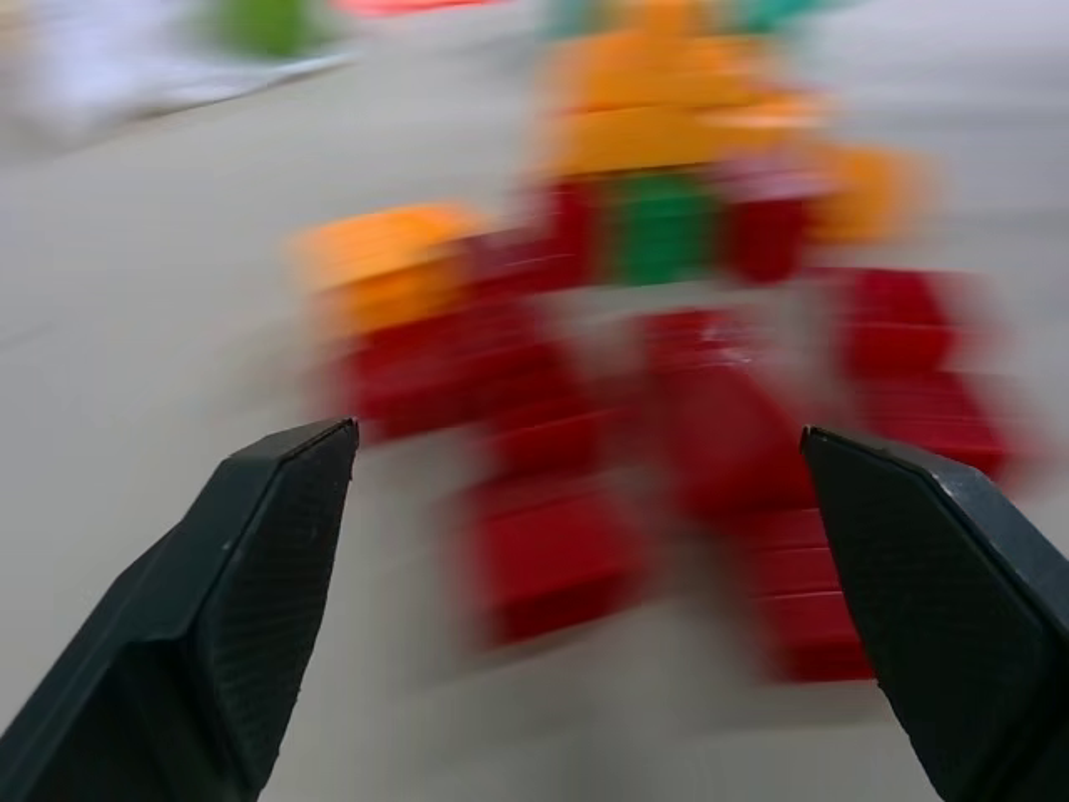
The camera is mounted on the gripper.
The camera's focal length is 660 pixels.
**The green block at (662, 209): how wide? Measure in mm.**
30

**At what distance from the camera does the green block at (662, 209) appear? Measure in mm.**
202

